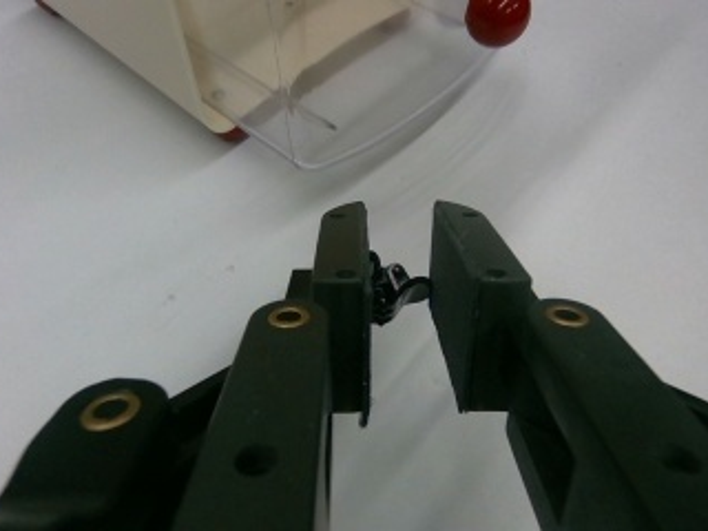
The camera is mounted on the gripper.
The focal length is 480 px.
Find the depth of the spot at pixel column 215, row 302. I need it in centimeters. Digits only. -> 14.9
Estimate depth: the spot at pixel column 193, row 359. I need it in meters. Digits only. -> 0.140
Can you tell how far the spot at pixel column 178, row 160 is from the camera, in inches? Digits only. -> 7.1
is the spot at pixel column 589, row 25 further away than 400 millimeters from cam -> No
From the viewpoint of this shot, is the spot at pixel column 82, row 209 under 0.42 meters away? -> Yes
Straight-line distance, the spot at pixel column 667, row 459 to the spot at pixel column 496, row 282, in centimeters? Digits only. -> 3.4
